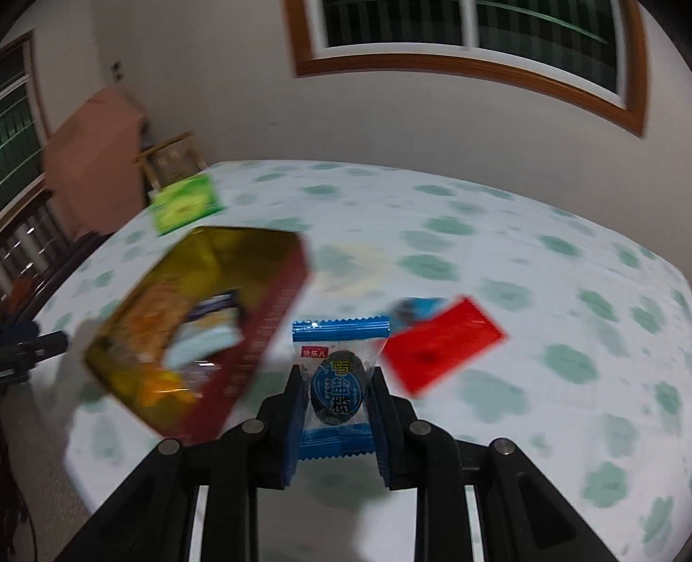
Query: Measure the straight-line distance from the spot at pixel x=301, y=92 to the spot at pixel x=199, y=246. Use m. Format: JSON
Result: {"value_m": 1.124}
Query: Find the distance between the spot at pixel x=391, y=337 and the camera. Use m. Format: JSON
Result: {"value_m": 0.230}
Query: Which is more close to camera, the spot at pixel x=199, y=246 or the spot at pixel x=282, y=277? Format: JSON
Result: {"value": "spot at pixel x=282, y=277"}
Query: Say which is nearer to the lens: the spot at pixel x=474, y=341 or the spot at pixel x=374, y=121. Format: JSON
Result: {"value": "spot at pixel x=474, y=341"}
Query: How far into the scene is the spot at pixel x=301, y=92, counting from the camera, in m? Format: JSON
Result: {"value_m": 1.093}
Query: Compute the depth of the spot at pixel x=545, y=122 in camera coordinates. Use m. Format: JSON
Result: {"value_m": 0.734}
